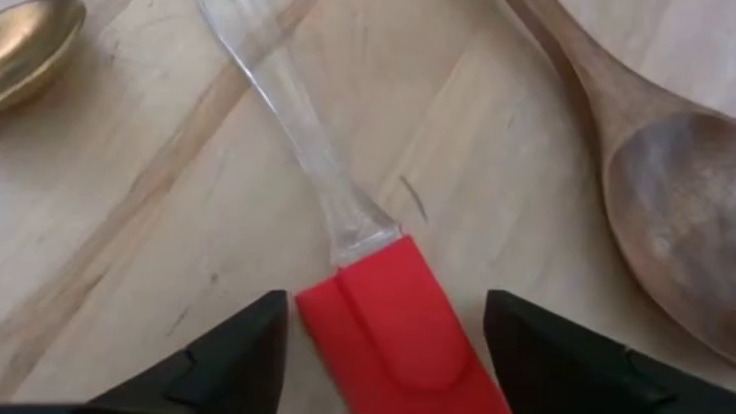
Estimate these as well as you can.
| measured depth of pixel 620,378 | 65 mm |
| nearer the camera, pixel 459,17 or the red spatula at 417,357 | the red spatula at 417,357 |
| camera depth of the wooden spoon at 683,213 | 111 mm |
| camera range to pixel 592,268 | 108 mm |
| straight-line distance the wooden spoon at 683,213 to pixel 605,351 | 55 mm |
